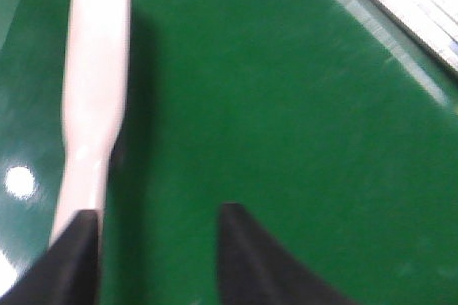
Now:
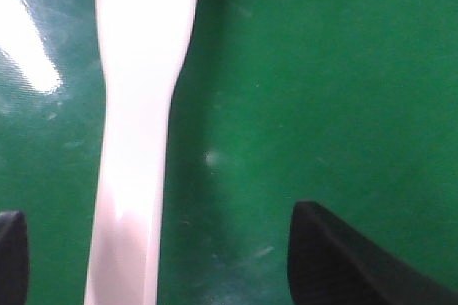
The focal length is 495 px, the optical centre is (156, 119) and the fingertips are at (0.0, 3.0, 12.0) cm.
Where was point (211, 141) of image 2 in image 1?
[148, 219]
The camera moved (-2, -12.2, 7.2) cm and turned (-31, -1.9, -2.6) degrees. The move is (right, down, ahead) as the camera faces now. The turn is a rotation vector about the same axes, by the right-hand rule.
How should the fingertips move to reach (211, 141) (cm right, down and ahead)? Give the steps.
Same point in image 1: (148, 219)
Lens distortion: small
With the camera's turn undone = (148, 219) rotated by (31, 1.9, 2.6) degrees = (167, -57)
Shift in y = -57 - 141 = -198 px
Pixels from centre = -57 - 119 = -176 px
Depth = (focal length * move down - pixels from centre * move ahead) / shift = (495 * (-12.2) - (-176) * 7.2) / (-198) = (-6039 - (-1267.2)) / (-198) = -4771.8 / (-198) = 24.1 cm
Right of the camera = (x - centre x) * depth / focal length = (211 - 156) * 24.1 / 495 = 2.7 cm
Down from the camera = (y - centre y) * depth / focal length = (141 - 119) * 24.1 / 495 = 1.1 cm
From the fingertips = (right, down, depth) - fingertips = (2.7, 1.1, 24.1) - (0.0, 3.0, 12.0) = (2.7, -1.9, 12.1) cm
Between the fingers? no
